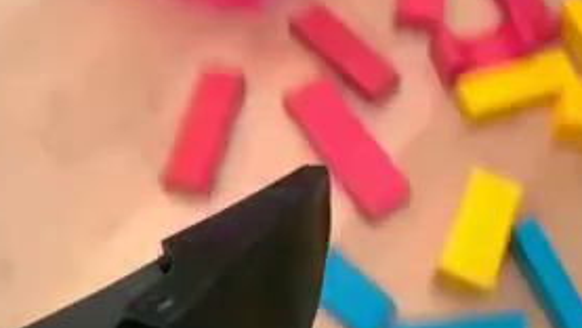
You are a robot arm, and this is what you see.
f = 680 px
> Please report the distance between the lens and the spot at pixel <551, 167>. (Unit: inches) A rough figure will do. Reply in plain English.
Roughly 16 inches from the viewpoint.
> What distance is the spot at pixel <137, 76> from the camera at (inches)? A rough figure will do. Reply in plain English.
Maybe 17 inches.
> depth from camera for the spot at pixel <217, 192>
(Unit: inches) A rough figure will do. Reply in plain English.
I'd estimate 16 inches.
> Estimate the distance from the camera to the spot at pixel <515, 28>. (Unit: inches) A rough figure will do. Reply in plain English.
Depth: 16 inches.
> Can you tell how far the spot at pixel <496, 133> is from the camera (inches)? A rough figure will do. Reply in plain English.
Around 16 inches.
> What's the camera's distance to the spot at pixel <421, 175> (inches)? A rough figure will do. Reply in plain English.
The spot at pixel <421, 175> sits about 16 inches away.
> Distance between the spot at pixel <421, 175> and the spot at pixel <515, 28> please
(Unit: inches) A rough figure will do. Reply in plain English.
About 4 inches.
